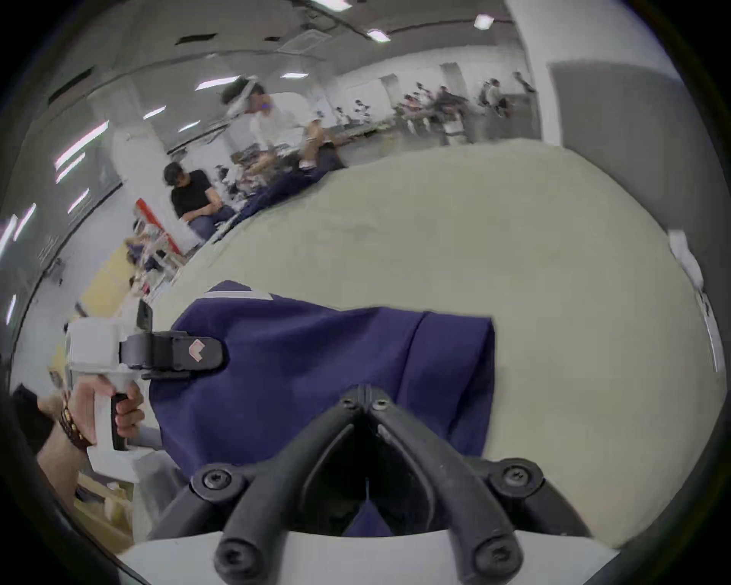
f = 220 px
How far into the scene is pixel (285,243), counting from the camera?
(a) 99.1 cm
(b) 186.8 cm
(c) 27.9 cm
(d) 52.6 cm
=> (d)
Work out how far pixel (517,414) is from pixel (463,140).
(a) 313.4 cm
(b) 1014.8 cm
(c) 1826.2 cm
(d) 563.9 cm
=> (a)
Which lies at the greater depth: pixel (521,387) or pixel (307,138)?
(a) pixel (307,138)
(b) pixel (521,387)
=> (a)
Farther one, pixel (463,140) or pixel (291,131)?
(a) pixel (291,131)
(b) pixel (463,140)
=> (b)
